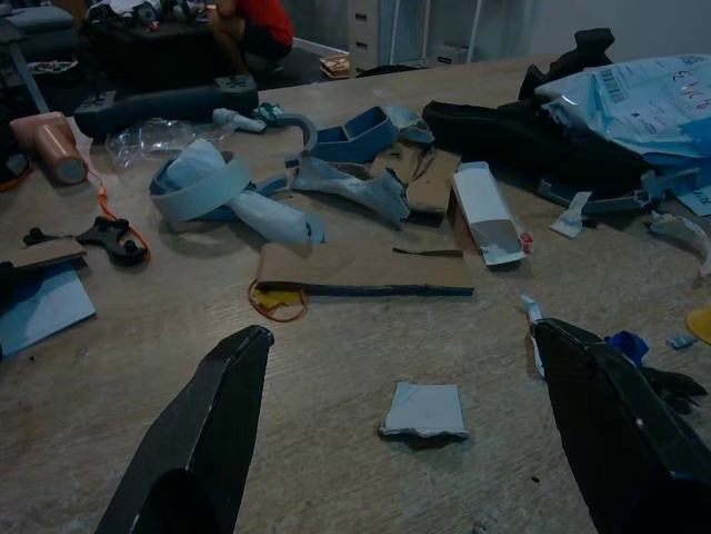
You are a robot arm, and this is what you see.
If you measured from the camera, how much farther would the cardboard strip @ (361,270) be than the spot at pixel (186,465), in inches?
9.7

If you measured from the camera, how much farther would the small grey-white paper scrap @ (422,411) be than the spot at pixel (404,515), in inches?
1.5

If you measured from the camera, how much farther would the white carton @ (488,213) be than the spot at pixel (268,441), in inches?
4.5

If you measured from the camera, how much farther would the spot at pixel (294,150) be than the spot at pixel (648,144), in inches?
4.4

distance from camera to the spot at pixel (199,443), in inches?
2.7

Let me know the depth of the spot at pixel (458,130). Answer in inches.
17.4

